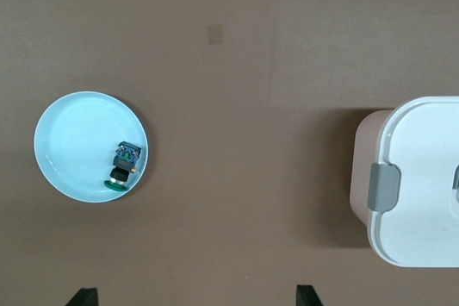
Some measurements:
Need depth of the green-capped switch from the camera. Give it in cm. A rough figure will do. Reply in plain English.
It's roughly 54 centimeters from the lens.
Need depth of the light blue plate from the camera. Give it in cm. A rough figure will do. Reply in plain English.
It's roughly 56 centimeters from the lens.
How much is the width of the light blue plate (cm)? A rough figure will do. Reply in plain English.
Probably around 19 centimeters.
